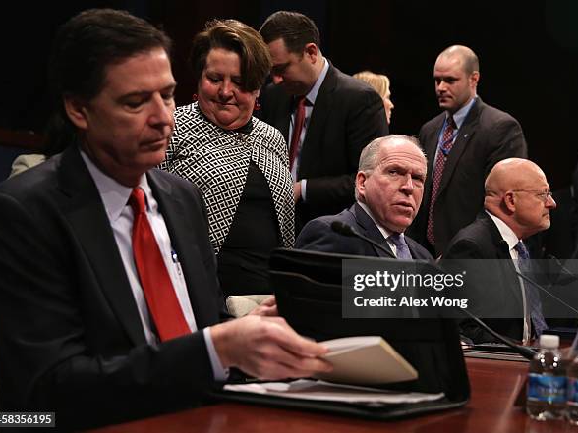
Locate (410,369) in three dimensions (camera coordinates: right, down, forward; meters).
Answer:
(0.20, 0.26, 1.63)

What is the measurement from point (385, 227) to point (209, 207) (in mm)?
626

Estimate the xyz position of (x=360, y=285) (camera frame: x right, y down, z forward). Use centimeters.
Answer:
(13, 12, 173)

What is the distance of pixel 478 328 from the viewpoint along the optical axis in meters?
3.33

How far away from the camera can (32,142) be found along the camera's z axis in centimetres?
493

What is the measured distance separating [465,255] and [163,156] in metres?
2.13

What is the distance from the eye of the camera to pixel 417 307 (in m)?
1.78

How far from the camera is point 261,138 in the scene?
339 centimetres

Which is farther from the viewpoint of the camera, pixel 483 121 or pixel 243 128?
pixel 483 121

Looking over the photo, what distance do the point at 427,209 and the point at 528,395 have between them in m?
3.75

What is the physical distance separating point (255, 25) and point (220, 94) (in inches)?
121

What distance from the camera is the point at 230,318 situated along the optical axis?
2115mm

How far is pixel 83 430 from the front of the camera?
5.50 ft

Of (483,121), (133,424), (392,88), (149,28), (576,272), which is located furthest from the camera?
(392,88)

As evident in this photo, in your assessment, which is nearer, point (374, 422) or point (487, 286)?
point (374, 422)

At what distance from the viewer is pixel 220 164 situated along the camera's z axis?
10.5 ft

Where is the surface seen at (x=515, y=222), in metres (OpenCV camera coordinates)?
(0.96, 0.03, 4.13)

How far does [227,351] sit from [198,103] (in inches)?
72.6

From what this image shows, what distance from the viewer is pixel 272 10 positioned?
6.49m

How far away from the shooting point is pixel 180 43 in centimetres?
568

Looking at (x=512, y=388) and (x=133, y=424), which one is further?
(x=512, y=388)

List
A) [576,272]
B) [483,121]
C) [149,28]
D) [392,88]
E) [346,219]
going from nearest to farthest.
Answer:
[149,28] → [346,219] → [576,272] → [483,121] → [392,88]

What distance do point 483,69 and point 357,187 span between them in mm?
4474
